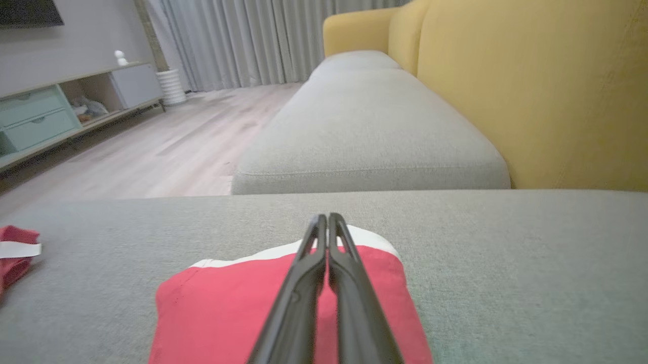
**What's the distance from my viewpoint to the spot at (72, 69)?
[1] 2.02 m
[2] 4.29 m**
[1] 2.02 m

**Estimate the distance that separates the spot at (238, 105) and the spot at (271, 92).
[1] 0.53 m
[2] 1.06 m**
[1] 0.53 m

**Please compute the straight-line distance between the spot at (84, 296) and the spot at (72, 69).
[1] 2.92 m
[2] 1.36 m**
[1] 2.92 m

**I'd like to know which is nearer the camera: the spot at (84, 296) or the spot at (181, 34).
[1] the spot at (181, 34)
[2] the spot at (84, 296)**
[2] the spot at (84, 296)

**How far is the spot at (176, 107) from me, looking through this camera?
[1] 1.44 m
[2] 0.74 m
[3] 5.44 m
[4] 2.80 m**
[4] 2.80 m

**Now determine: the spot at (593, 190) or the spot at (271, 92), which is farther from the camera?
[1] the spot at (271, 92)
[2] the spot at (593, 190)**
[1] the spot at (271, 92)

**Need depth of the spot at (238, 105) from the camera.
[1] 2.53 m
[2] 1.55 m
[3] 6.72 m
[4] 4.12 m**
[1] 2.53 m

